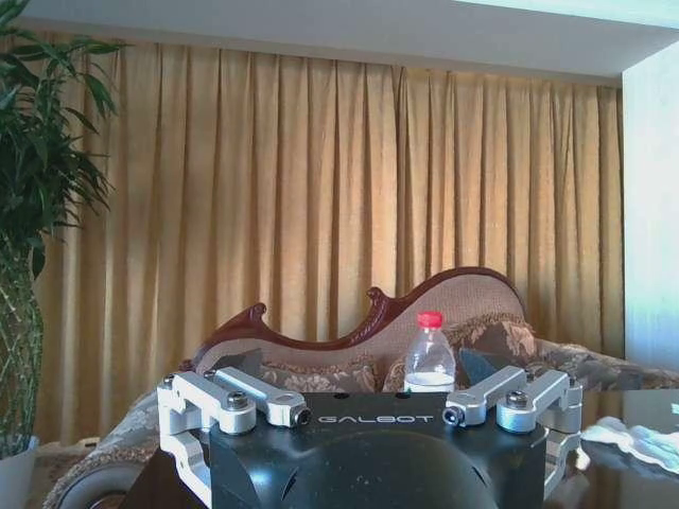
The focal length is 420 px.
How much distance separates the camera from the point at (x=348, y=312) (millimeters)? 2566
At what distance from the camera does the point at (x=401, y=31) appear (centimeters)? 214.4
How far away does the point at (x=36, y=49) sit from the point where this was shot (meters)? 1.695
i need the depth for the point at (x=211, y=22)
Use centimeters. 211.1
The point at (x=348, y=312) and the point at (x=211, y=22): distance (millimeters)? 1742
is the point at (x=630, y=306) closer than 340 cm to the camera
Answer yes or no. Yes
